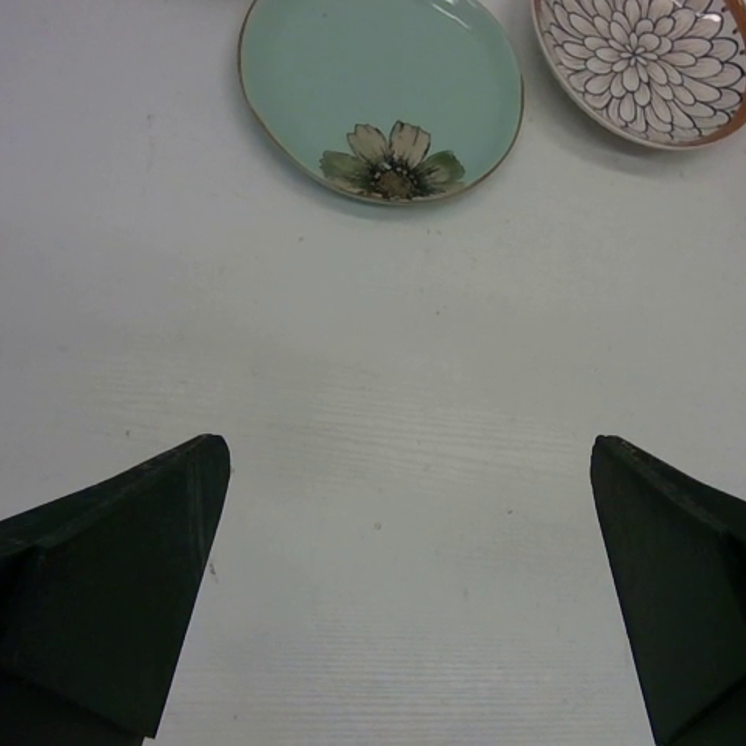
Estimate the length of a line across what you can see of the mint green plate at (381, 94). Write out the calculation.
Physical size ~ 18.9 cm
Opposite edges: (247, 103), (522, 103)
Size in the image = 522 - 247 = 275 px
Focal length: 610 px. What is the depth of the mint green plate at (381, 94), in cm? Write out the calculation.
Depth = focal length * physical size / size in the image = 610 * 18.9 / 275 = 41.9 cm
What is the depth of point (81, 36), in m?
0.379
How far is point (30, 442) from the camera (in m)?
0.324
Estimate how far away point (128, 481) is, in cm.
10.9
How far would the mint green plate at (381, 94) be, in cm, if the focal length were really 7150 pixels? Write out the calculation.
Depth = focal length * physical size / size in the image = 7150 * 18.9 / 275 = 491.4 cm
